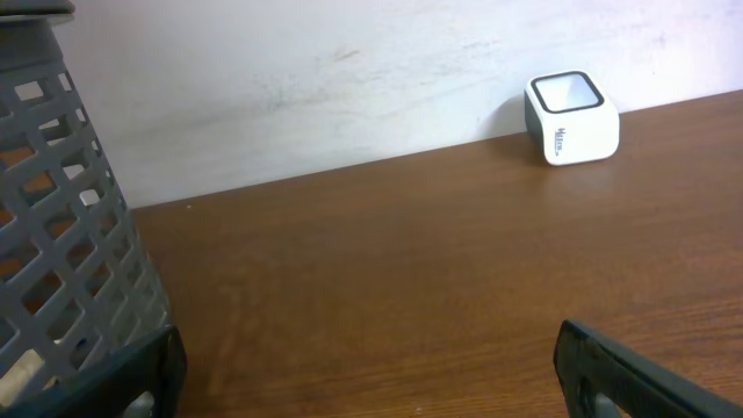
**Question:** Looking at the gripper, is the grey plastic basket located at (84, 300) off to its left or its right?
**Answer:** Left

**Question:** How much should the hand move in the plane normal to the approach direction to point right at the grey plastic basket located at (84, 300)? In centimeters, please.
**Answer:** Left 17.8 cm / down 8.0 cm

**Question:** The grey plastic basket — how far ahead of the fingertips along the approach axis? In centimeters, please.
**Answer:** Approximately 11.1 cm

